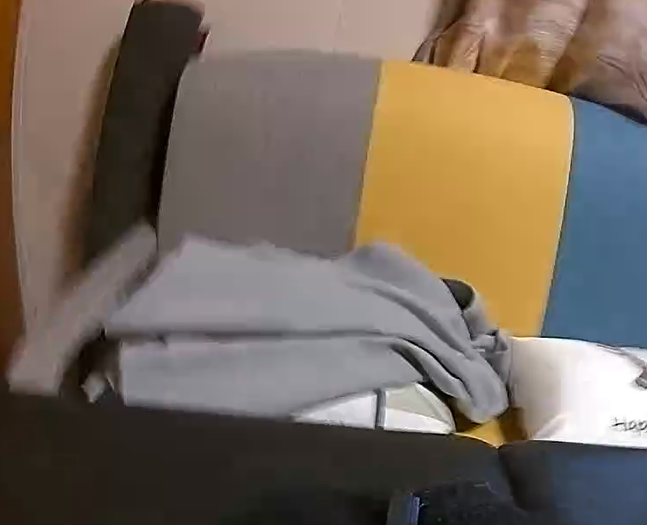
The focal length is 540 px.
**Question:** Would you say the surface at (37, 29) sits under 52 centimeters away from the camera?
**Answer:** no

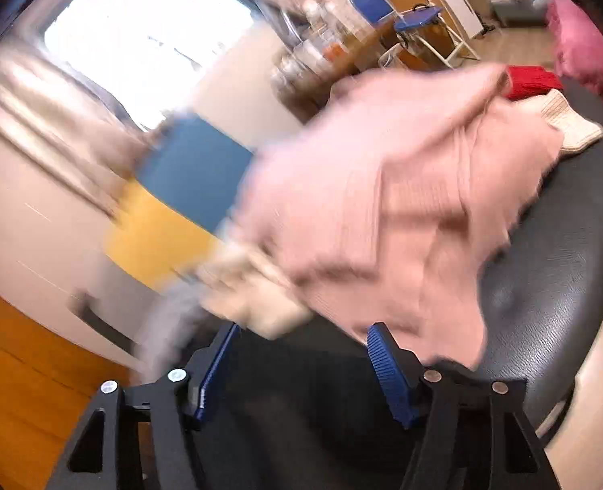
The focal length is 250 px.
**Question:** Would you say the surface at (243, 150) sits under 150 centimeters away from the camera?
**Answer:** yes

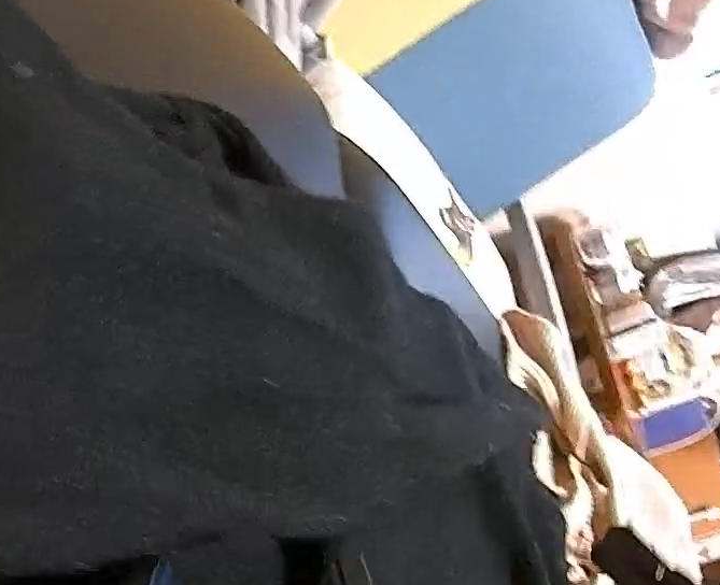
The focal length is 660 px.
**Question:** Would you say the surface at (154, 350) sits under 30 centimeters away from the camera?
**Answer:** yes

